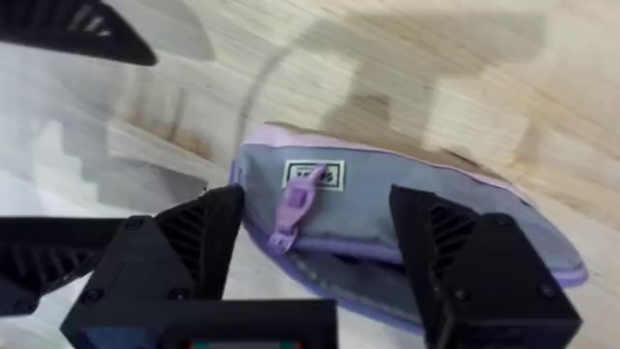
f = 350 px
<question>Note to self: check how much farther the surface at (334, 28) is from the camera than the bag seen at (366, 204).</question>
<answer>It's 43 mm farther away.</answer>
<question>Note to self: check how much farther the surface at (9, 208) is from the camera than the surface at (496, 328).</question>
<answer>It's 222 mm farther away.</answer>
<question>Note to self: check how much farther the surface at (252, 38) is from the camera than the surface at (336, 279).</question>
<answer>It's 76 mm farther away.</answer>
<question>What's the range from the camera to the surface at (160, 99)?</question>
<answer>About 280 mm.</answer>
